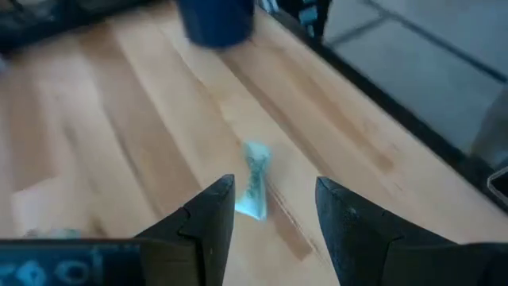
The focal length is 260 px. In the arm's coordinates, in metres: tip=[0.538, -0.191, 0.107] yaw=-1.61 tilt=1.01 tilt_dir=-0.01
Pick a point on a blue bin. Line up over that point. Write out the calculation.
Blue bin: pixel (217, 19)
Where the gripper would land: (278, 253)
Offset right in the image ≈ -0.055 m
Offset up in the image ≈ 0.232 m
Image right, in the arm's axes = (cos(yaw), sin(yaw)) = (cos(-1.61), sin(-1.61)) = (-0.039, -0.999)
Image up, in the arm's axes = (-sin(yaw), cos(yaw)) = (0.999, -0.039)
Move = offset right × image right + offset up × image up = -0.055 × (-0.039, -0.999) + 0.232 × (0.999, -0.039) = (0.234, 0.046) m
Goal = tip + move = (0.538, -0.191) + (0.234, 0.046) = (0.772, -0.145) m
Length of the move = √(0.234² + 0.046²) = 0.238 m
Lined up already (within 0.02 m)? 0.238 ≥ 0.02, so no
